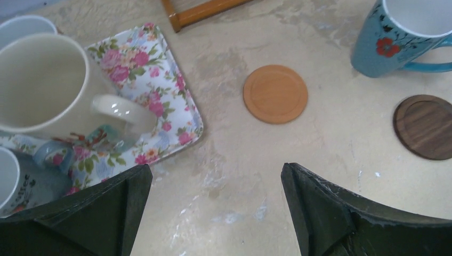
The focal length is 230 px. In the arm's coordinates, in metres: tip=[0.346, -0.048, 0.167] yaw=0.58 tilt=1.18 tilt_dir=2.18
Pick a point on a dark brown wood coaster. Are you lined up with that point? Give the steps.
Dark brown wood coaster: at (422, 114)
Spot straight below the gripper: (231, 190)
Error right in the image: about 0.257 m
Error up in the image: about 0.096 m
Image right, in the arm's axes = (cos(yaw), sin(yaw)) = (cos(0.58), sin(0.58)) = (0.836, 0.548)
Image up, in the arm's axes = (-sin(yaw), cos(yaw)) = (-0.548, 0.836)
Move = error right * image right + error up * image up = 0.257 * (0.836, 0.548) + 0.096 * (-0.548, 0.836) = (0.162, 0.221) m
Target = tip + move = (0.346, -0.048) + (0.162, 0.221) = (0.508, 0.173) m
Distance to move = sqrt(0.162^2 + 0.221^2) = 0.274 m
Lined up (within 0.02 m)? 0.274 >= 0.02, so no
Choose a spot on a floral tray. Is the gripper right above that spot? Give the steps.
Floral tray: at (132, 55)
Spot straight below the gripper: (231, 190)
Error right in the image: about -0.152 m
Error up in the image: about 0.204 m
Image right, in the arm's axes = (cos(yaw), sin(yaw)) = (cos(0.58), sin(0.58)) = (0.836, 0.548)
Image up, in the arm's axes = (-sin(yaw), cos(yaw)) = (-0.548, 0.836)
Move = error right * image right + error up * image up = -0.152 * (0.836, 0.548) + 0.204 * (-0.548, 0.836) = (-0.239, 0.087) m
Target = tip + move = (0.346, -0.048) + (-0.239, 0.087) = (0.107, 0.039) m
Distance to move = sqrt((-0.239)^2 + 0.087^2) = 0.254 m
Lined up (within 0.02 m)? 0.254 >= 0.02, so no
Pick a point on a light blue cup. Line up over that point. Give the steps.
Light blue cup: at (418, 26)
Spot straight below the gripper: (231, 190)
Error right in the image: about 0.224 m
Error up in the image: about 0.178 m
Image right, in the arm's axes = (cos(yaw), sin(yaw)) = (cos(0.58), sin(0.58)) = (0.836, 0.548)
Image up, in the arm's axes = (-sin(yaw), cos(yaw)) = (-0.548, 0.836)
Move = error right * image right + error up * image up = 0.224 * (0.836, 0.548) + 0.178 * (-0.548, 0.836) = (0.090, 0.272) m
Target = tip + move = (0.346, -0.048) + (0.090, 0.272) = (0.436, 0.224) m
Distance to move = sqrt(0.090^2 + 0.272^2) = 0.287 m
Lined up already (within 0.02 m)? 0.287 >= 0.02, so no
